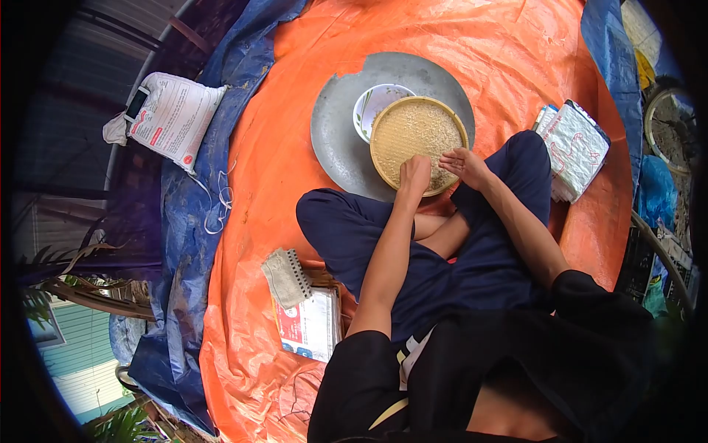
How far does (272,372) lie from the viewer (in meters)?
0.742

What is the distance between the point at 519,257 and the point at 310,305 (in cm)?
57.0

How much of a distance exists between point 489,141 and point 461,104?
0.473 ft

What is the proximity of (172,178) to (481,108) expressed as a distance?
4.291 ft

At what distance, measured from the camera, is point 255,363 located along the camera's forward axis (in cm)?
76.9

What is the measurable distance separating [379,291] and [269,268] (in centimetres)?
44.1

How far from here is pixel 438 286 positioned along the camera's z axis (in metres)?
0.412

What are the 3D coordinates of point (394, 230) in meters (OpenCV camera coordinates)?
(0.064, 0.032, 0.447)

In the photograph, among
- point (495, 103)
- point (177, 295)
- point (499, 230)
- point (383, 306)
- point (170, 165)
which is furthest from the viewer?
point (170, 165)

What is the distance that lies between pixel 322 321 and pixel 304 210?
341 mm

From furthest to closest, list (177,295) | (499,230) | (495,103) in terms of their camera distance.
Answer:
(177,295)
(495,103)
(499,230)

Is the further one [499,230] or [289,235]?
[289,235]

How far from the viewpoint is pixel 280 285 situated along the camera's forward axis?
65.0cm

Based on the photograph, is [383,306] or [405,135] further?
[405,135]

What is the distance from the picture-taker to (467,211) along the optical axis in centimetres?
50.4

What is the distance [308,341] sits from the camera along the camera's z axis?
63.6 centimetres

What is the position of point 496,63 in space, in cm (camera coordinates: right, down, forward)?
(46.6, -52.2, 55.1)

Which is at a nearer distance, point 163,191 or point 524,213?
point 524,213

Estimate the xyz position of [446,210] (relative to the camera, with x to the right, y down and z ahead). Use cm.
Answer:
(25.0, -1.1, 64.3)

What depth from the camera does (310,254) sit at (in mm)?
702

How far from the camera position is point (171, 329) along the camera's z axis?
648 mm

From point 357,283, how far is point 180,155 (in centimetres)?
93.3

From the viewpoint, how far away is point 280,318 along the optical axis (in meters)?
0.664
